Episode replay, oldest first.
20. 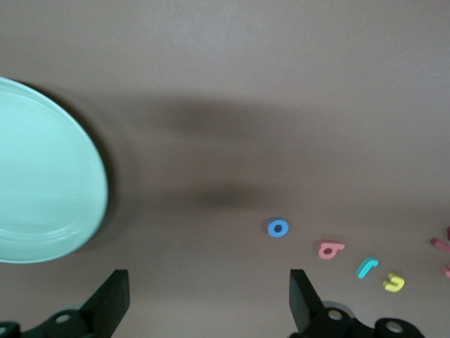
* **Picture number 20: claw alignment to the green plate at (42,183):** 0.192 m to the left; 0.038 m up
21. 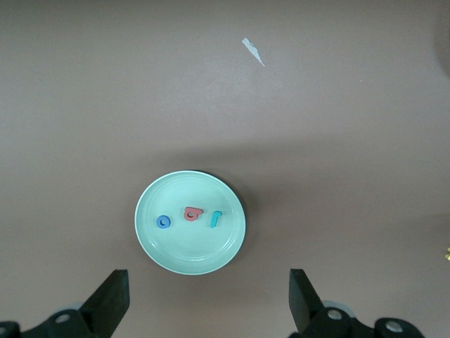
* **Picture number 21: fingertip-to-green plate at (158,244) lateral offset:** 0.120 m to the left
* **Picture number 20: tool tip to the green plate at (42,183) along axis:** 0.135 m
